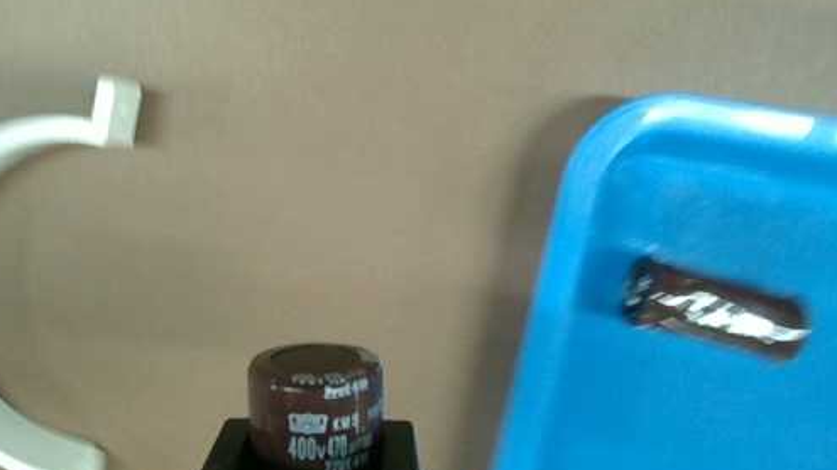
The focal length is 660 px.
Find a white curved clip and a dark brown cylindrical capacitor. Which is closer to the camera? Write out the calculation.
White curved clip: at (53, 460), depth ≈ 29.9 cm
Dark brown cylindrical capacitor: at (315, 393), depth ≈ 13.3 cm
Comparison: 13.3 < 29.9
Answer: dark brown cylindrical capacitor
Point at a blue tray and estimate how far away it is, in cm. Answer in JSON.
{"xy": [733, 469], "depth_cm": 28.8}
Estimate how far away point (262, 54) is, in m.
0.273
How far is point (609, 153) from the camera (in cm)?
23.8
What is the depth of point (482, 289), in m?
0.285
